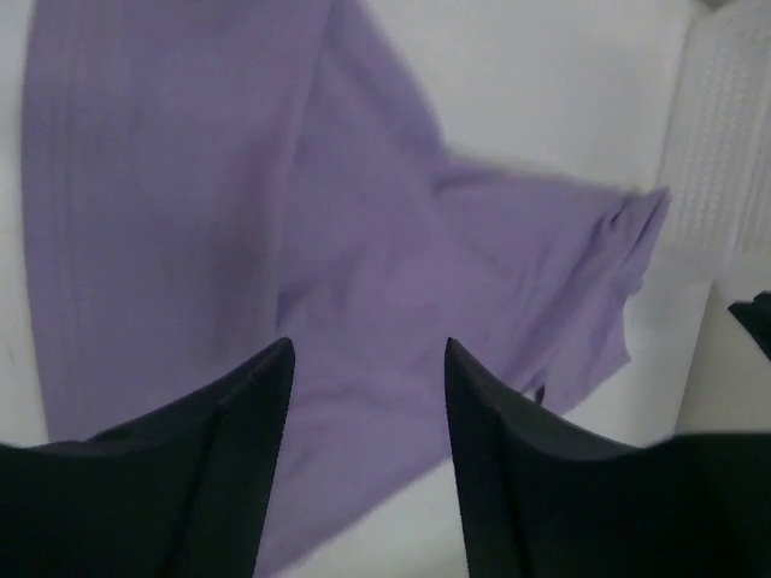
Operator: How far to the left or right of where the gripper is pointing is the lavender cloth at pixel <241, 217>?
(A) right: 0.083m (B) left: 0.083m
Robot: (B)
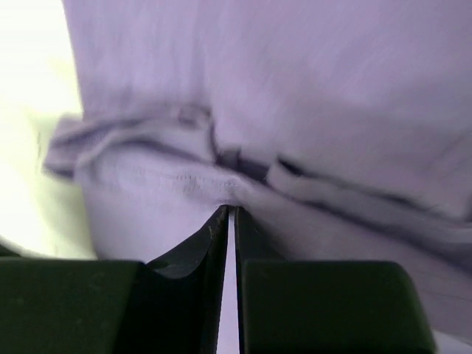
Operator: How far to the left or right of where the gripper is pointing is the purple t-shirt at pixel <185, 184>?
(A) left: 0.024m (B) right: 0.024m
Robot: (A)
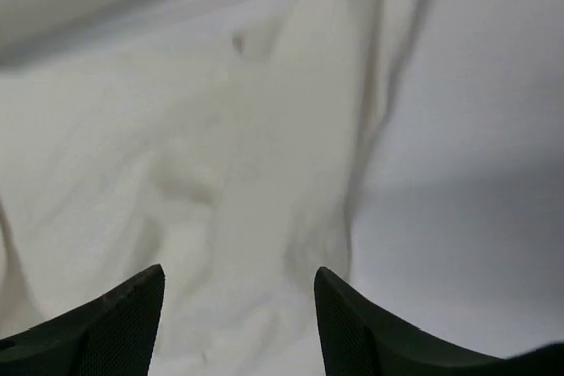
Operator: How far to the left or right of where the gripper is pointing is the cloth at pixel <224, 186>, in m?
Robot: Left: 0.020m
